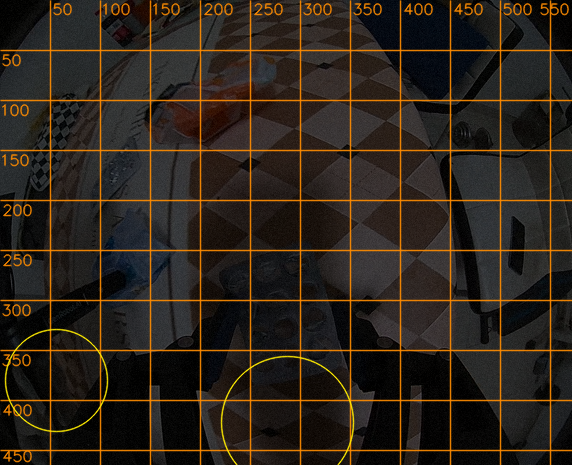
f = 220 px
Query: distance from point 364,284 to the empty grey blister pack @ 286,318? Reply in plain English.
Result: Best guess: 7.2 cm.
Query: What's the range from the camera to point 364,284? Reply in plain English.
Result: 15.0 cm or so.
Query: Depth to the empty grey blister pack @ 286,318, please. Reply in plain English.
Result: Roughly 10.6 cm.
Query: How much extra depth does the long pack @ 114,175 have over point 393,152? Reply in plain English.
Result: 6.2 cm more distance.
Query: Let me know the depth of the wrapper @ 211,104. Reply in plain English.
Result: The depth is 14.4 cm.
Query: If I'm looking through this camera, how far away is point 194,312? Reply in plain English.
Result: Depth: 16.8 cm.
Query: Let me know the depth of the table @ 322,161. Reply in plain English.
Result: Looks like 17.0 cm.
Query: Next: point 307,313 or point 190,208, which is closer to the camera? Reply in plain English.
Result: Point 307,313 sits closer.
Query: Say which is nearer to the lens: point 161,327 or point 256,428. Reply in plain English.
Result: Point 256,428, I think.
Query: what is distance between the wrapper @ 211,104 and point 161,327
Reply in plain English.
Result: I'd say 20.0 cm.
